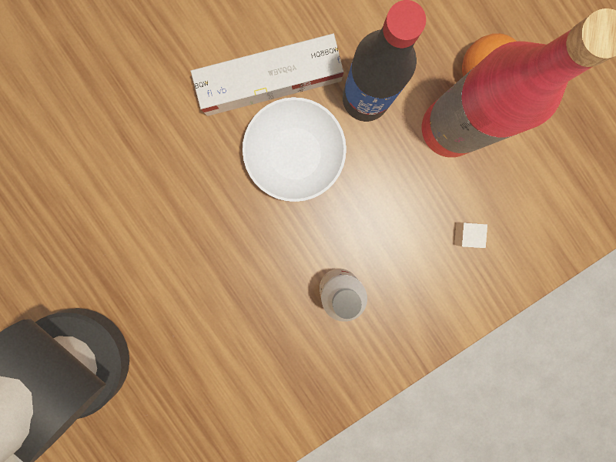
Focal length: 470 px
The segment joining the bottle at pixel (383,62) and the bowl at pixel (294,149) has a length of 7.8 inches.
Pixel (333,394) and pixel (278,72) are 15.8 inches apart.
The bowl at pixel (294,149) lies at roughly 22.9 inches from the camera.
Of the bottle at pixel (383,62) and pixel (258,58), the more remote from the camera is pixel (258,58).
